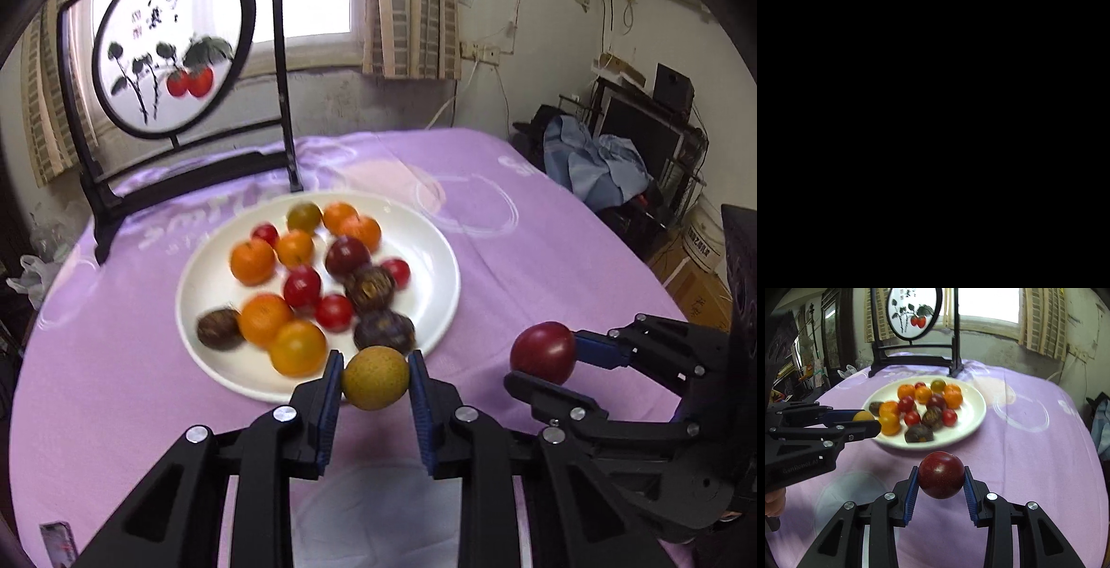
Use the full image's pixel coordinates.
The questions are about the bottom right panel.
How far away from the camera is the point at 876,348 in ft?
1.589

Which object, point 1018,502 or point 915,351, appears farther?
point 915,351

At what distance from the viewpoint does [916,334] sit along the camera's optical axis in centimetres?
39.3

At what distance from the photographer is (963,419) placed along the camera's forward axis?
0.266m

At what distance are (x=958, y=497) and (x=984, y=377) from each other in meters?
0.373

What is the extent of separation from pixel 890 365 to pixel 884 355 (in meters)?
0.060

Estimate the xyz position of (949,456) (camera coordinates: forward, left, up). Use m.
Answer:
(0.107, -0.009, -0.022)

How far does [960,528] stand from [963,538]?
14mm

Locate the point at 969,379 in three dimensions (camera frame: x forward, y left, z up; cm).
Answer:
(40.9, -10.0, 15.2)

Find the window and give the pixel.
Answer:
(988,300)

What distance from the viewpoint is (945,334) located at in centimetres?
90.4

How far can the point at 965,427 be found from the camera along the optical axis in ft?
0.794

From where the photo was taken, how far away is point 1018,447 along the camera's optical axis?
0.692 feet

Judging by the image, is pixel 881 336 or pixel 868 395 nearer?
pixel 868 395

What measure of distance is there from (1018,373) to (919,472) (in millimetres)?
522

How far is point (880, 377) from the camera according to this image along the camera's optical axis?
47.4cm

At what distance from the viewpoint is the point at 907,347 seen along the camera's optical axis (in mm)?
448

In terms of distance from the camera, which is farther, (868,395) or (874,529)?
(868,395)
